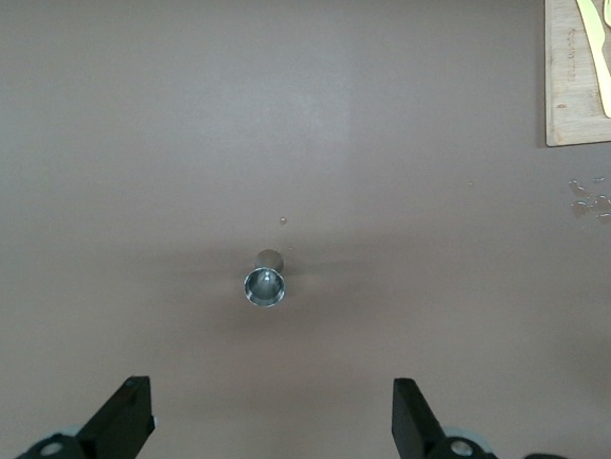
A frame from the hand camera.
What is the distance between the camera and the surface at (407, 375)? -> Relative to the camera, the surface at (407, 375) sits at a depth of 630 mm.
Out of the surface at (74, 227) and the surface at (431, 444), which is closer in? -> Out of the surface at (74, 227) and the surface at (431, 444), closest to the camera is the surface at (431, 444).
Find the depth of the surface at (329, 254). -> Looking through the camera, the surface at (329, 254) is about 591 mm away.
Where along the depth axis is the surface at (490, 113), counting from the camera? -> The camera sees the surface at (490, 113) at a depth of 570 mm.
In the actual world, the surface at (50, 66) is how far from the surface at (329, 254)? -> In the real scene, the surface at (50, 66) and the surface at (329, 254) are separated by 450 mm, point to point.
How far into the scene is the surface at (50, 66), counting from the camera? -> Seen from the camera, the surface at (50, 66) lies at a depth of 527 mm.
Tell me the distance between the camera and the surface at (65, 176). -> In camera coordinates, the surface at (65, 176) has a depth of 551 mm.
For the log: distance between the surface at (74, 227) and the surface at (65, 176)? -> Taking depth into account, the surface at (74, 227) and the surface at (65, 176) are 71 mm apart.
